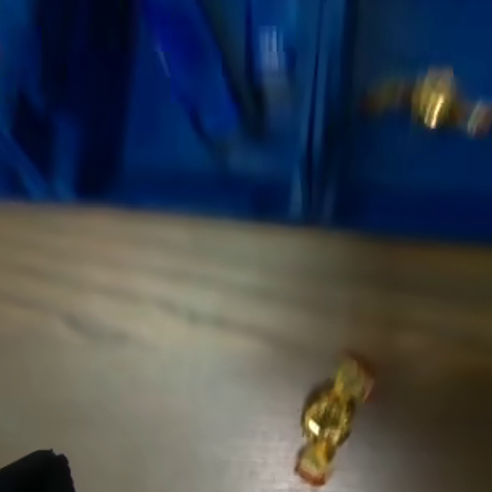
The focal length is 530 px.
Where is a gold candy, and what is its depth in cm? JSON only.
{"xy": [341, 394], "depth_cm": 23.4}
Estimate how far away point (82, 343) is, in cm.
24.3
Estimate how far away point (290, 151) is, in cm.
22.9
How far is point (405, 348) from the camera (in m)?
0.241
